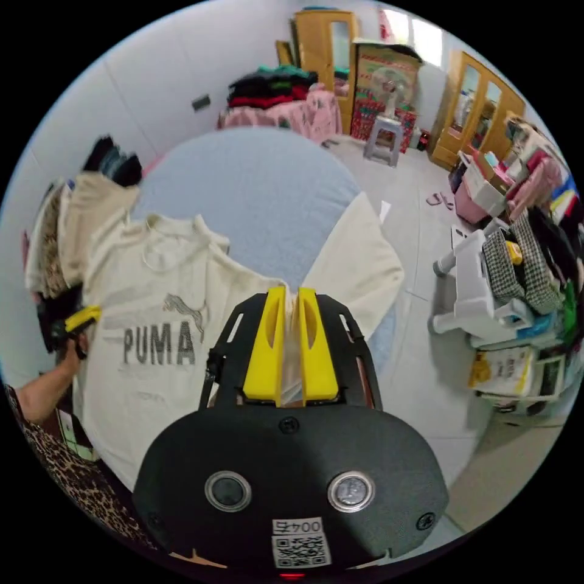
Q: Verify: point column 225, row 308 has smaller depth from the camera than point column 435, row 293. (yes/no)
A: yes
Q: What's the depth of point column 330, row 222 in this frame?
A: roughly 26 cm
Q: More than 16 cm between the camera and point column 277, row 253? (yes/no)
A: yes
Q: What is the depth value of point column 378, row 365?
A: roughly 19 cm
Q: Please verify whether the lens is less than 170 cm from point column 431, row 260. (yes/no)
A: yes
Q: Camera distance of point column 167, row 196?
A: roughly 37 cm
